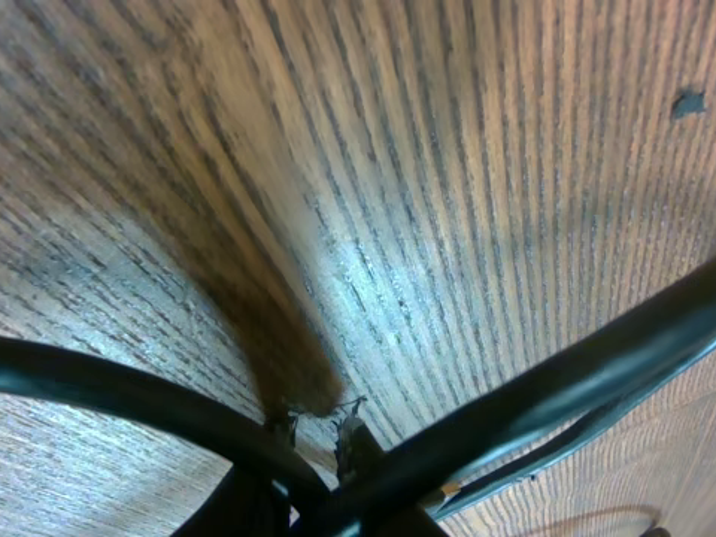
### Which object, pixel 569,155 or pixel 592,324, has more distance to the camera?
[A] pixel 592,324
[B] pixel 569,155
[A] pixel 592,324

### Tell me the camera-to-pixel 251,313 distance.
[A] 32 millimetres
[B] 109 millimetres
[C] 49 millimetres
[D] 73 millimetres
[D] 73 millimetres

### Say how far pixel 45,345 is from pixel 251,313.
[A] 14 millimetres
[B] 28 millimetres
[B] 28 millimetres

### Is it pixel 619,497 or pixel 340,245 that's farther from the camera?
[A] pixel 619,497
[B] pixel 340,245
[A] pixel 619,497

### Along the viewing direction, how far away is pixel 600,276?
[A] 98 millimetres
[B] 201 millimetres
[A] 98 millimetres

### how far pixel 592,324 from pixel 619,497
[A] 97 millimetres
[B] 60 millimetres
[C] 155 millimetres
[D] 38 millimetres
[C] 155 millimetres

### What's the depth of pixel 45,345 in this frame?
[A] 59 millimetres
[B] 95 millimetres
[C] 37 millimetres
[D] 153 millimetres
[A] 59 millimetres

